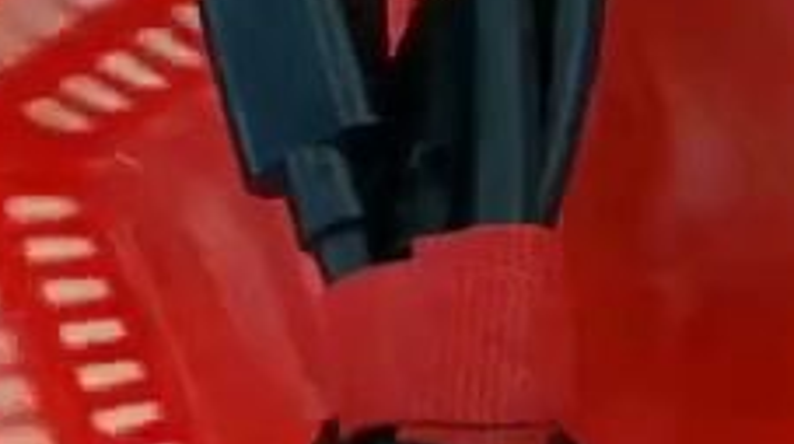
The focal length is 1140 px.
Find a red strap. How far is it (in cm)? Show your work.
Position in the image: (452, 319)
Endpoints: (325, 360), (569, 346)
Size in the image = √((569 - 325)² + (360 - 346)²) = 244 px
Physical size ≈ 2.0 cm
Distance from the camera = focal length × physical size / size in the image = 1140 × 2.0 / 244 = 9.3 cm
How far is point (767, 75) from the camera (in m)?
0.159
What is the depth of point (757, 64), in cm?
16.0
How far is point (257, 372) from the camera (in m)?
0.181
